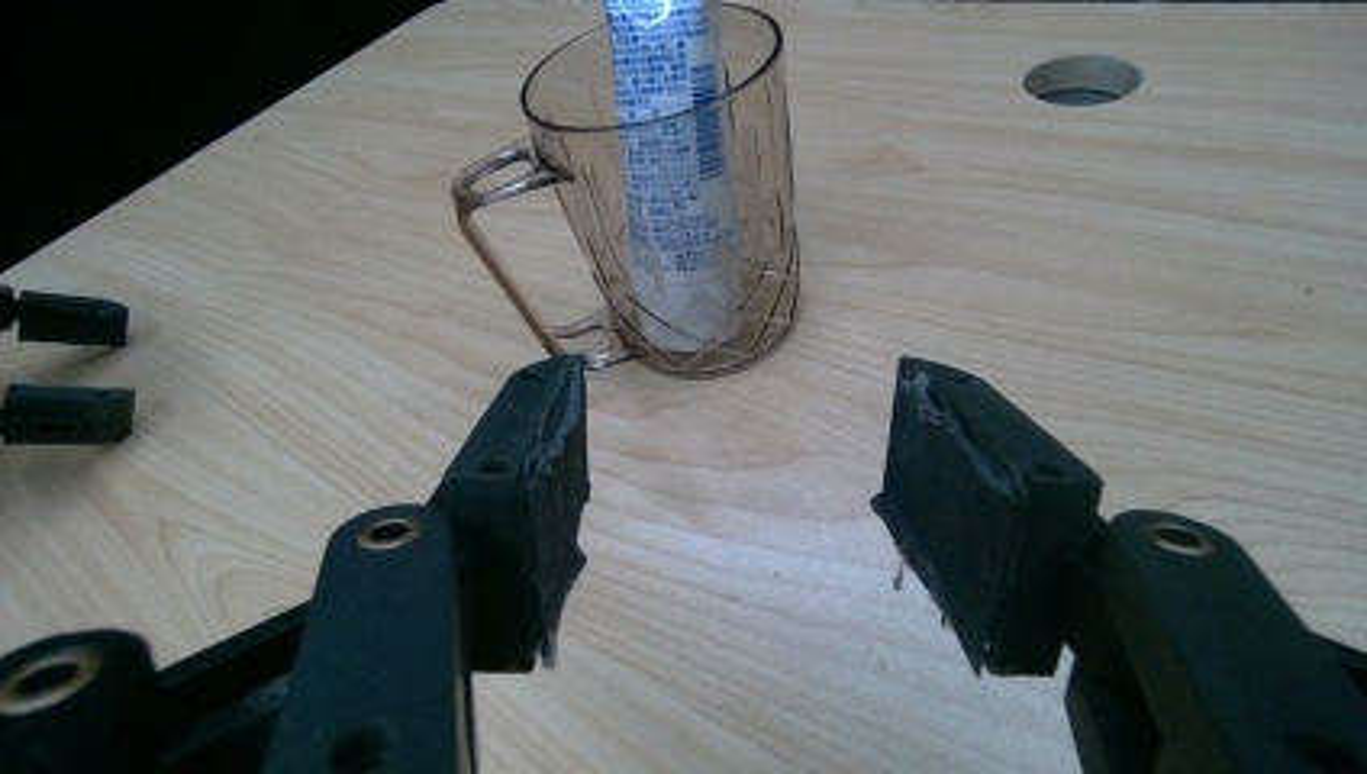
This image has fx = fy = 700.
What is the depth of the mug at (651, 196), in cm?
20.9
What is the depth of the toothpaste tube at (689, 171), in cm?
18.9
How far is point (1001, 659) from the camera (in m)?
0.078
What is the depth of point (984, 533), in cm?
7.8
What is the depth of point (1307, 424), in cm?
19.2
